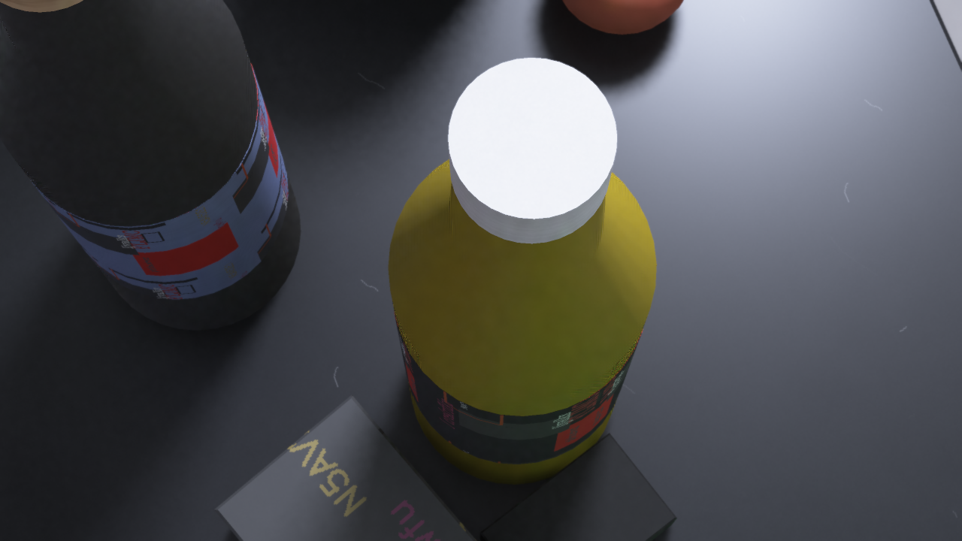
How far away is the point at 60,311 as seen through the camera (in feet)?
1.898

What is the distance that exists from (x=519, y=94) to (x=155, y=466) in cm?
25.4

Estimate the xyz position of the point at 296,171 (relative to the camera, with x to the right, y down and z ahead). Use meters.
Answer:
(-0.055, -0.030, 0.589)

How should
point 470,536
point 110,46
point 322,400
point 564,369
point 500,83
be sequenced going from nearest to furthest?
point 500,83
point 110,46
point 564,369
point 470,536
point 322,400

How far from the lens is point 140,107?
16.55 inches

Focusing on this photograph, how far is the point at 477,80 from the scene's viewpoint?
1.154 feet

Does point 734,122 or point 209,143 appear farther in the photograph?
point 734,122

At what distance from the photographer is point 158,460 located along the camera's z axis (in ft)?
1.863

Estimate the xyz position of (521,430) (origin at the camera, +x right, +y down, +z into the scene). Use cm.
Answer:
(1.0, 3.8, 47.3)

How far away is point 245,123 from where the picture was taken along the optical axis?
0.459m

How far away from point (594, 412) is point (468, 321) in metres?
0.084

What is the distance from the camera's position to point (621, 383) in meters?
0.494

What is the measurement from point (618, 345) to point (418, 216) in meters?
0.052

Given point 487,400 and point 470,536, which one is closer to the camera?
point 487,400

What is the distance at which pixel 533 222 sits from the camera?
34.8 cm

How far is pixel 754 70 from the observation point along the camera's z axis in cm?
59.7

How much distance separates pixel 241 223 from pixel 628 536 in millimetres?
140
